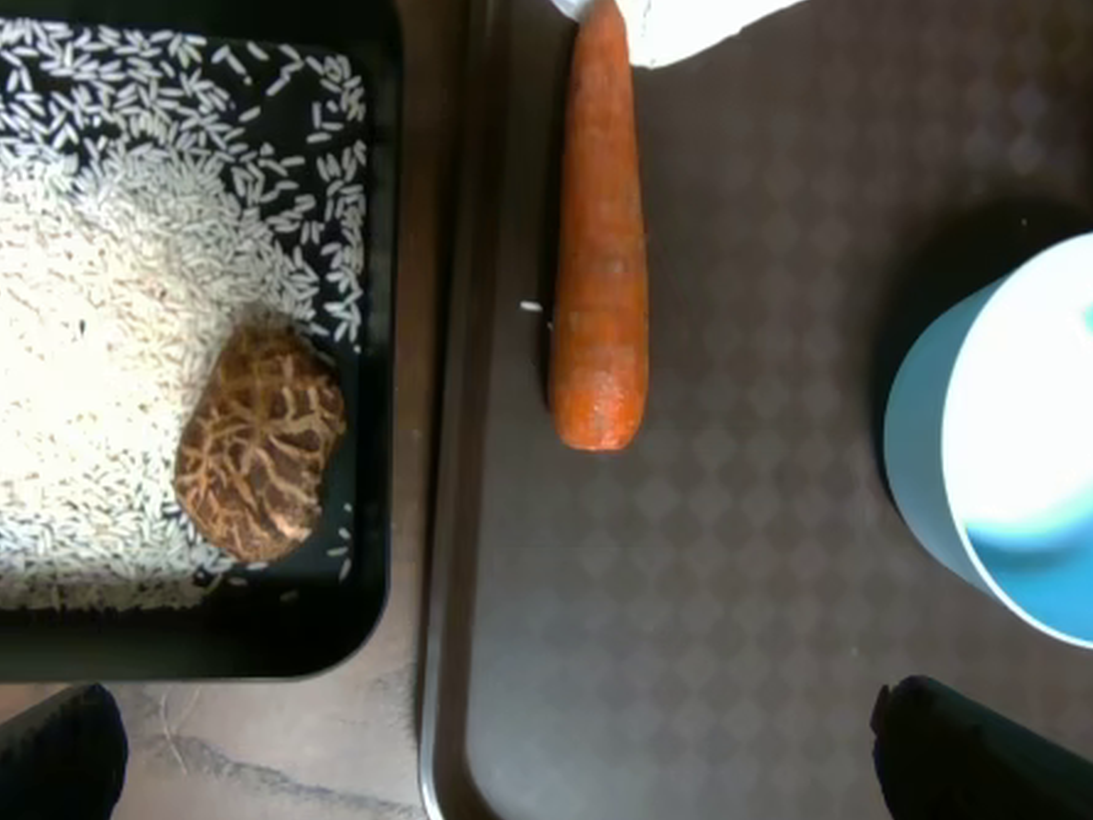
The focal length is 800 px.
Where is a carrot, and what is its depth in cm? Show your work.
Location: (602, 271)
Opposite edges: (561, 224), (642, 224)
Size in the image = 642 - 561 = 81 px
Real size ≈ 2.3 cm
Distance from the camera = focal length * real size / size in the image = 800 * 2.3 / 81 = 22.7 cm
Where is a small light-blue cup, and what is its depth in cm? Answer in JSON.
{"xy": [1089, 475], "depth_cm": 27.7}
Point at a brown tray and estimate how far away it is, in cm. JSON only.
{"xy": [688, 587], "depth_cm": 25.6}
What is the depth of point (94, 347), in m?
0.23
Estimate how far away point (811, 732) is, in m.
0.26
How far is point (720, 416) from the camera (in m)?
0.26
